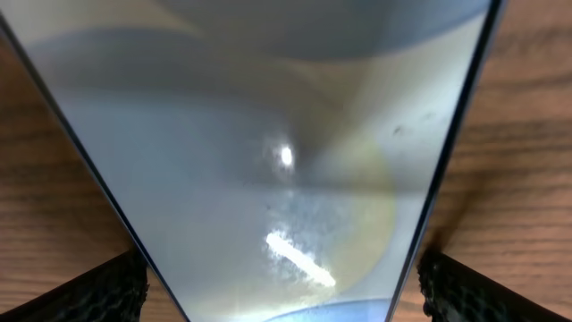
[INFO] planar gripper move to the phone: 4 mm to the left and 56 mm up
